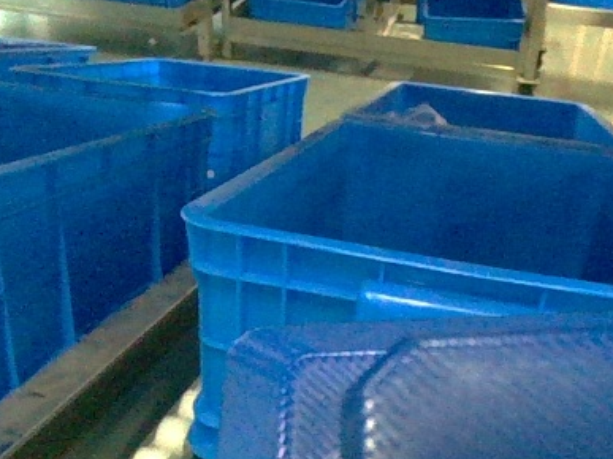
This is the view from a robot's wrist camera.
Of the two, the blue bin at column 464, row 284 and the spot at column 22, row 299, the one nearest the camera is the blue bin at column 464, row 284.
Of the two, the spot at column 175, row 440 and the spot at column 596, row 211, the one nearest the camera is the spot at column 175, row 440.
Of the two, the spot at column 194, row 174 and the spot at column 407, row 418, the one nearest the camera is the spot at column 407, row 418.
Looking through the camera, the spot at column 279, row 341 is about 90 mm away.
